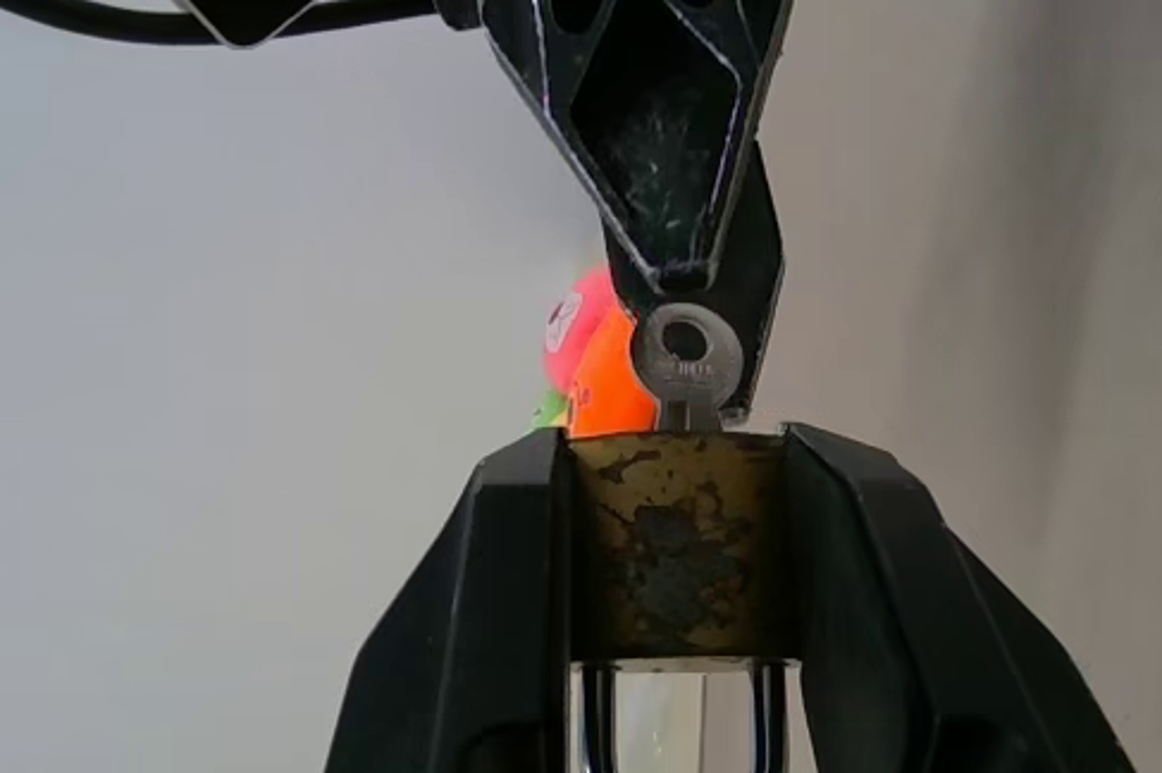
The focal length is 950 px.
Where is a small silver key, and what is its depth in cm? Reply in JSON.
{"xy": [688, 359], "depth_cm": 9.7}
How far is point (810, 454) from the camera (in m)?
0.09
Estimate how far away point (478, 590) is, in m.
0.07
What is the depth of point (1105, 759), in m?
0.06
